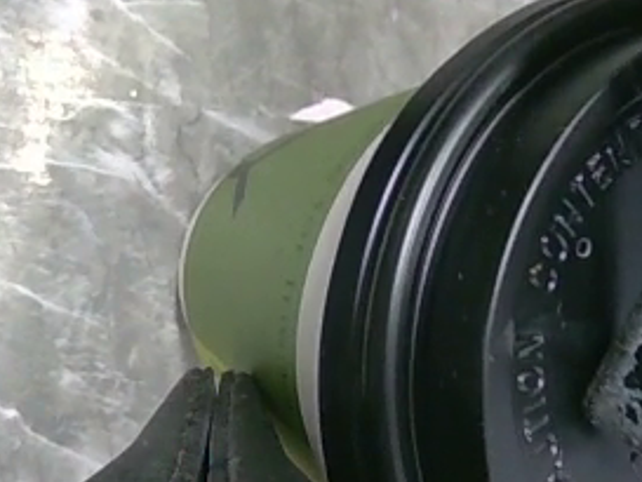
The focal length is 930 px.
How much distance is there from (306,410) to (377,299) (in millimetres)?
23

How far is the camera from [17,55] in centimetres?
19.1

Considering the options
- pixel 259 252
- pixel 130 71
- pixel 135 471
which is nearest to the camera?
pixel 135 471

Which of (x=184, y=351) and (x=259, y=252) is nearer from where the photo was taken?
(x=259, y=252)

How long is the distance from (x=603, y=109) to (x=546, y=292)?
2.1cm

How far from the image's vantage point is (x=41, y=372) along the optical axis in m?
0.192

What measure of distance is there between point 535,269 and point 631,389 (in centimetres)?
1.6

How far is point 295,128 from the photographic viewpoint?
22.2 cm

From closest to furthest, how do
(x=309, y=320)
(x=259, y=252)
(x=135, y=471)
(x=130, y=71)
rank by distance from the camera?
1. (x=135, y=471)
2. (x=309, y=320)
3. (x=259, y=252)
4. (x=130, y=71)

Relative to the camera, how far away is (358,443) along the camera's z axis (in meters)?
0.110

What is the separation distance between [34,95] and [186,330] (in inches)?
2.40

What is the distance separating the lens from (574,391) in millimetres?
107

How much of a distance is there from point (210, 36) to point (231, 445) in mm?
126

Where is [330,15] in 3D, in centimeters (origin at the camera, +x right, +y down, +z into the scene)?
(0.2, -5.5, 22.7)

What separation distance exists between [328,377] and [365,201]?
0.072 ft

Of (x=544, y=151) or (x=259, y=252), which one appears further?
(x=259, y=252)

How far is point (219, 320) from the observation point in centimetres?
17.3

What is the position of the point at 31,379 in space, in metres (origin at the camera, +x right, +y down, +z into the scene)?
(-0.061, 0.029, 0.190)

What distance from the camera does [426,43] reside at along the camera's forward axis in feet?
0.789

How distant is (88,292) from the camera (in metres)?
0.197

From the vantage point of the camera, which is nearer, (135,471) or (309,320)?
(135,471)

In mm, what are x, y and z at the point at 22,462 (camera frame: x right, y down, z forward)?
(-63, 47, 189)

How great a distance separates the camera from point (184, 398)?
0.426 ft
